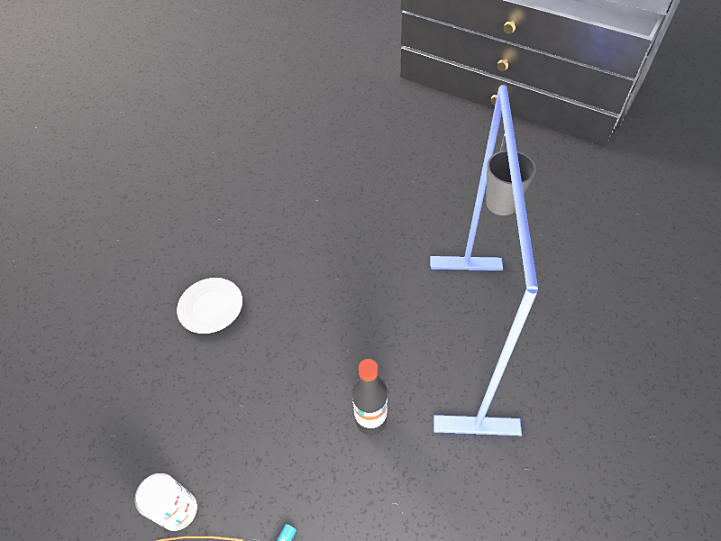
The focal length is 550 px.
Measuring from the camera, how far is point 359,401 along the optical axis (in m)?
0.92

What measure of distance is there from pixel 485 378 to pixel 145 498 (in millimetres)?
642

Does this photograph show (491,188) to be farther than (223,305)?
No

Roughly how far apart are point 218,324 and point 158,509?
40.7 centimetres

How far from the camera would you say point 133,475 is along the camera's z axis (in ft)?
3.29

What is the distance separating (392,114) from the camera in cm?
154.7

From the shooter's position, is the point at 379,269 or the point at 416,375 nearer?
the point at 416,375

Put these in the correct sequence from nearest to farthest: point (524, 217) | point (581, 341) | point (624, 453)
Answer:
point (524, 217) → point (624, 453) → point (581, 341)

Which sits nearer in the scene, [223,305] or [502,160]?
[502,160]

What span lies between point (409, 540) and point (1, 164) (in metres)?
1.41

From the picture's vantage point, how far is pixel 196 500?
0.97 meters

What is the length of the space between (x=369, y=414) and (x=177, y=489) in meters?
0.33

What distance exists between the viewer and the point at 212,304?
1203 mm

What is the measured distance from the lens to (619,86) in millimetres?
1293

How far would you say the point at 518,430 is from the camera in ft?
3.32

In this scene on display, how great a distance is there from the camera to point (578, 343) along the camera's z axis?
1121 mm

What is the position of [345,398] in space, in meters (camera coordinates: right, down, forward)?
(-0.029, 0.251, 1.071)

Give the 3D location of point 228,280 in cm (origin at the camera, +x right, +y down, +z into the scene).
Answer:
(-29.4, 2.3, 122.4)

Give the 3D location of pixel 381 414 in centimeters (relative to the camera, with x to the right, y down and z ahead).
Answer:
(3.7, 25.2, 96.1)

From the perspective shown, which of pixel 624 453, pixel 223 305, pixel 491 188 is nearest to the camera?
pixel 491 188

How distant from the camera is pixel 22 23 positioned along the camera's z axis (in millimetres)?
1888

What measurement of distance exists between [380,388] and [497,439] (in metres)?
0.27

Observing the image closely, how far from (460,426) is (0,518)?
83.6 centimetres
